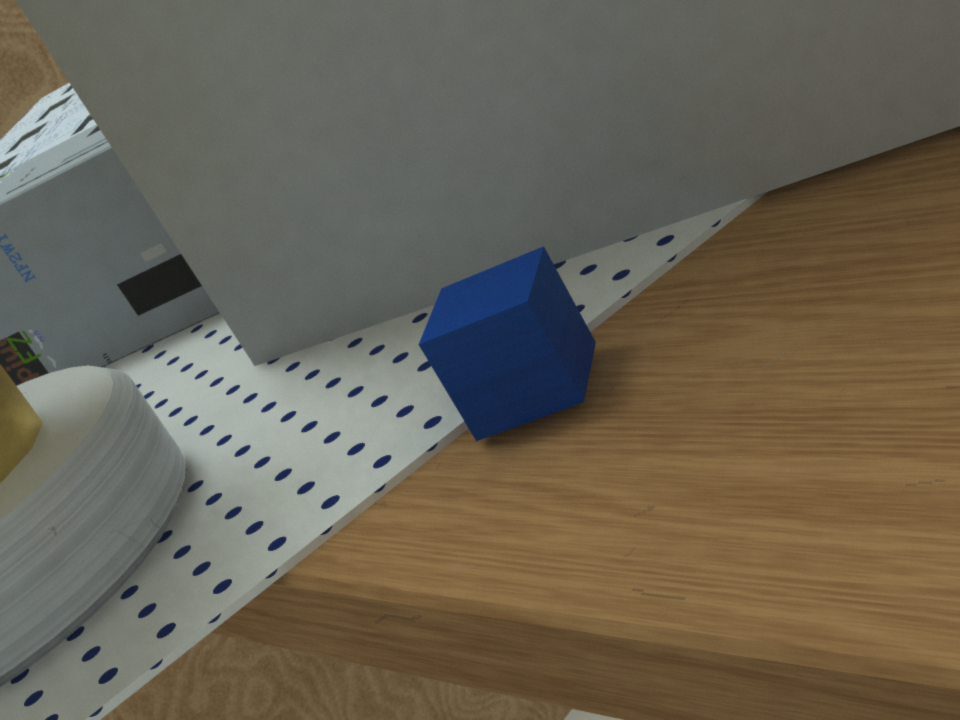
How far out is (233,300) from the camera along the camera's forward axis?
47.0 centimetres

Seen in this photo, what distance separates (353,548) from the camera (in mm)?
346

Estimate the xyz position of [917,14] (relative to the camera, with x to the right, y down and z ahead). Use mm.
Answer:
(105, -83, 361)

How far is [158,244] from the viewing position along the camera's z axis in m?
0.541

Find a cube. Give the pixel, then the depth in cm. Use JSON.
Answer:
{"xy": [509, 345], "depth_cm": 34.2}

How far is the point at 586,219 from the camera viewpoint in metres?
0.418

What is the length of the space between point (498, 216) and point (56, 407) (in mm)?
136

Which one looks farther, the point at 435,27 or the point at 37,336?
the point at 37,336

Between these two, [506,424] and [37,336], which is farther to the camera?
[37,336]

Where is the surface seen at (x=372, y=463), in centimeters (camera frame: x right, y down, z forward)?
(-2.7, 2.6, 37.5)

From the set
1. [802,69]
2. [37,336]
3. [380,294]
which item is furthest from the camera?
[37,336]

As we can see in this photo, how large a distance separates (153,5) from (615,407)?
0.600 ft

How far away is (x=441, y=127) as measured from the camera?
0.415 m

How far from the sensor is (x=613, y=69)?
15.40 inches

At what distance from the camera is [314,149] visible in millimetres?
431

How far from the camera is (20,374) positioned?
0.573 m

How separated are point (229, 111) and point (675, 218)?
132mm

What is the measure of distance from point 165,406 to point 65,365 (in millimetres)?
94
